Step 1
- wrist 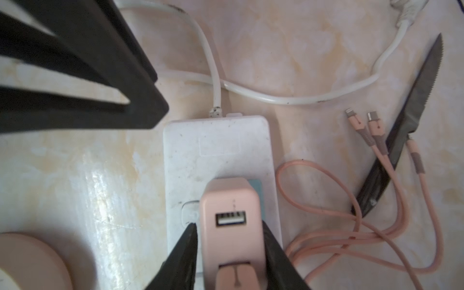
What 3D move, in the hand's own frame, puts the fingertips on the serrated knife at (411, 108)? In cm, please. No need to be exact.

right by 19, up by 4, forward by 10

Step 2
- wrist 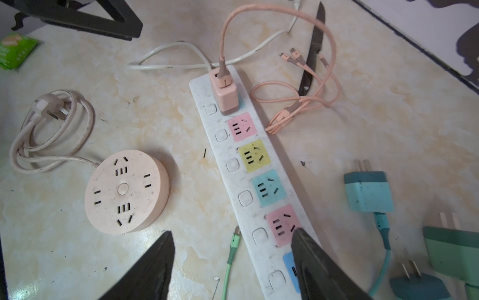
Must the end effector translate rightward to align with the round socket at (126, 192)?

Nope

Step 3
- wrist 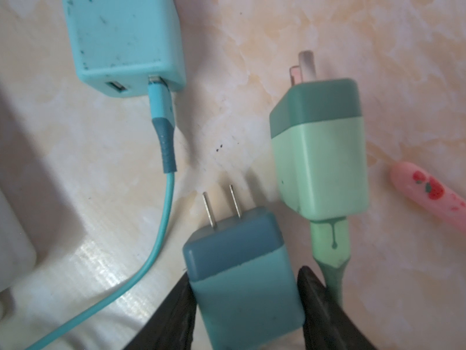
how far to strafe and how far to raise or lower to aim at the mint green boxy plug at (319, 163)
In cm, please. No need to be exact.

right by 2, up by 6

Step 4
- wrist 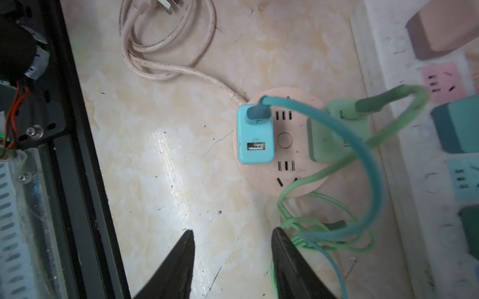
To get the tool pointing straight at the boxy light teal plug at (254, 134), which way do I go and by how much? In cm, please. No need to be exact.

right by 1, up by 4

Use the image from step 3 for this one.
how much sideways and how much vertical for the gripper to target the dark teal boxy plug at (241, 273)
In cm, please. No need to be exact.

left by 0, up by 2

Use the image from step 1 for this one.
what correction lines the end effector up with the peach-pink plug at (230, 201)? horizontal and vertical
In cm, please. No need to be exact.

right by 0, up by 3

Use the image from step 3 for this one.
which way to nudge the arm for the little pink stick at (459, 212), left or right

right

